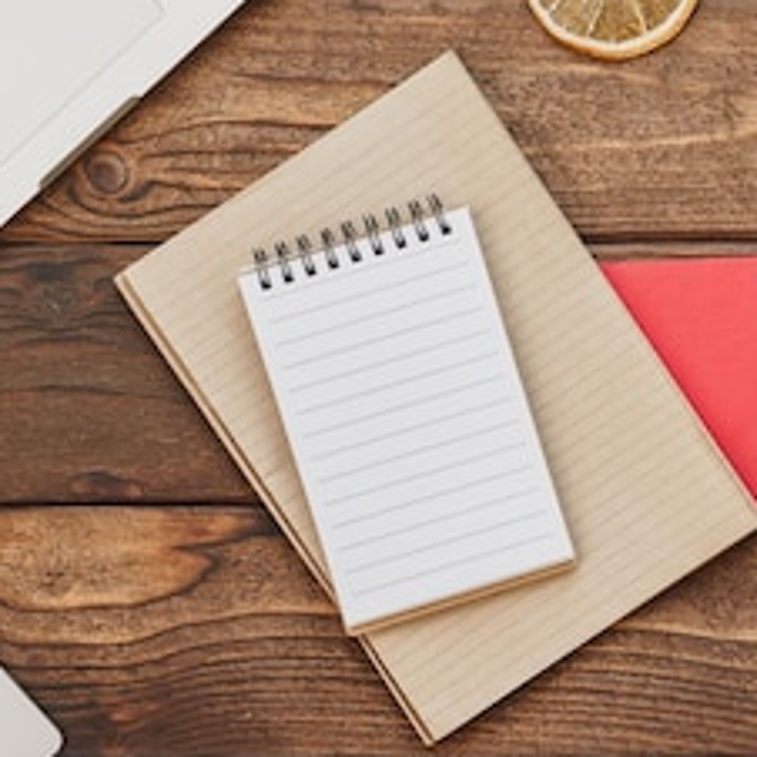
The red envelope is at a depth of 1.168 m.
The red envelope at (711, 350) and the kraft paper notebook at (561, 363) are 0.058 m apart.
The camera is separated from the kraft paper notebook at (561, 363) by 1.160 m.
